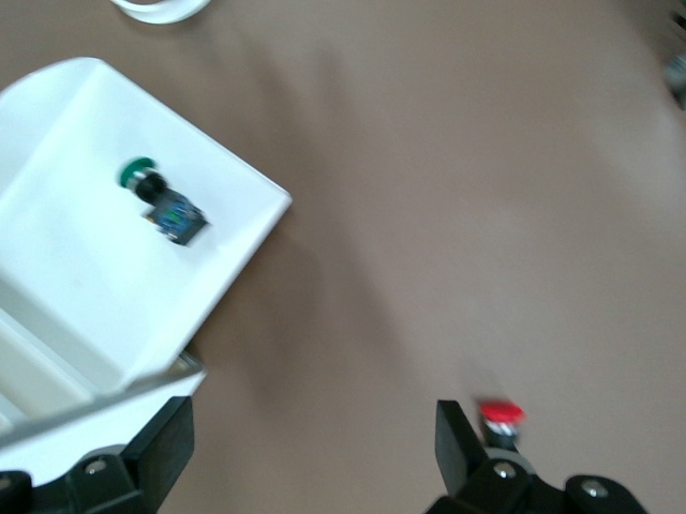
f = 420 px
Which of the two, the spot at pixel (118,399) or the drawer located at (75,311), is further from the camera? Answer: The drawer located at (75,311).
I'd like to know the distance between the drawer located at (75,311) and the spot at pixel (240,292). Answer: 16.0 cm.
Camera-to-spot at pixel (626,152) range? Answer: 41.3 cm.
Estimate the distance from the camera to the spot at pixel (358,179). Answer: 45.1 cm.
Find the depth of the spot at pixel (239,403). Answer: 44.9 cm.
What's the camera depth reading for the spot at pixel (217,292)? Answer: 37.0 cm.
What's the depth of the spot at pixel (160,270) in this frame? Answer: 39.4 cm.
